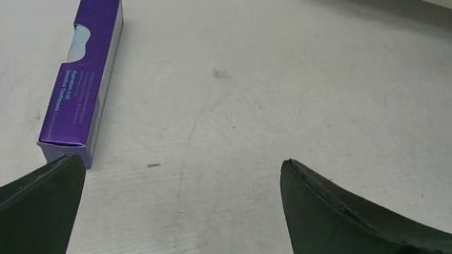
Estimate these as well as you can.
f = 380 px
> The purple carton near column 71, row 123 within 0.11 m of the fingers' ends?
No.
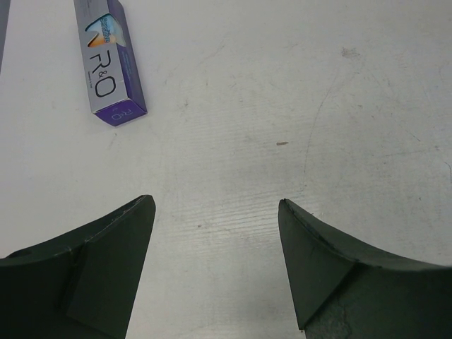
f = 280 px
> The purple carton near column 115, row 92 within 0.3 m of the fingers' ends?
Yes.
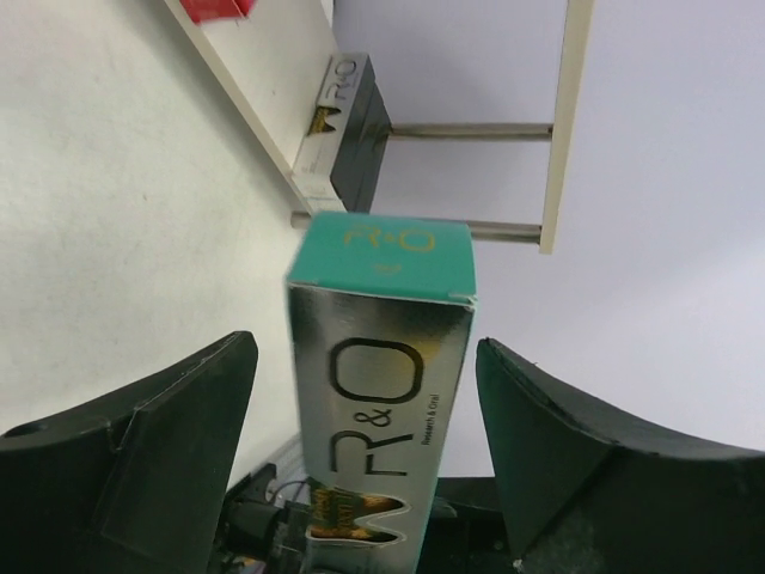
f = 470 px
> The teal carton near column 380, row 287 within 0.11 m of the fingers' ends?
Yes.
